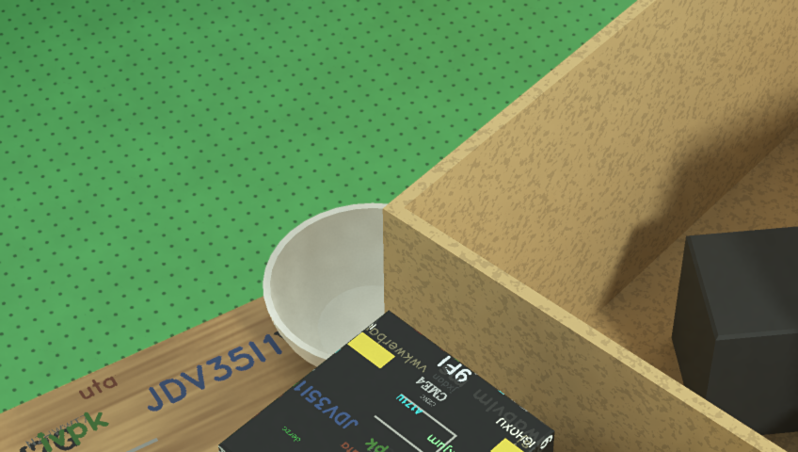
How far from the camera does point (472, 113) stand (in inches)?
79.81

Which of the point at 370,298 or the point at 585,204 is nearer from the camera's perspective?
the point at 585,204

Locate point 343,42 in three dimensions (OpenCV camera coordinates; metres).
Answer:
(-0.058, -0.188, 2.100)

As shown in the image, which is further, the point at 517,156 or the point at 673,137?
the point at 673,137

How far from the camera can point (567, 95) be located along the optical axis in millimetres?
762

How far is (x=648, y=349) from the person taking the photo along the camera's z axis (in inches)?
34.56

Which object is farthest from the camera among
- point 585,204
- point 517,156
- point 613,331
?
point 613,331

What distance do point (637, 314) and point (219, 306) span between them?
1.001 meters

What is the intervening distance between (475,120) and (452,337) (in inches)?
51.48

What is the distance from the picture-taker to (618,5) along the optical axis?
7.014 ft

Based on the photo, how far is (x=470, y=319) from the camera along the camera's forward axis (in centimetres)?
70.7

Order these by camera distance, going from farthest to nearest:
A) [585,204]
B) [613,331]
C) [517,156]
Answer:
1. [613,331]
2. [585,204]
3. [517,156]

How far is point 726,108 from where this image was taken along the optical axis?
2.918ft

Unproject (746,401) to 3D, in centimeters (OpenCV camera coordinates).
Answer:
(14.1, 7.1, 82.7)

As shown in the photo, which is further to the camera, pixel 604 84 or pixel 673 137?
pixel 673 137

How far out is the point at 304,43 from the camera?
6.887 ft

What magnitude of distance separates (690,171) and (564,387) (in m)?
0.229

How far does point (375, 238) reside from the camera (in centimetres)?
90.1

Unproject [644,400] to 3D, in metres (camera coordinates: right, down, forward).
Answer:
(0.079, 0.057, 0.662)

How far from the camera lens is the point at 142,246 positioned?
6.258ft

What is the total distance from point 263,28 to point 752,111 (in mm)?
1246

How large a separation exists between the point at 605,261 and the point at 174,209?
111.2 cm

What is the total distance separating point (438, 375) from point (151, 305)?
1.262 meters
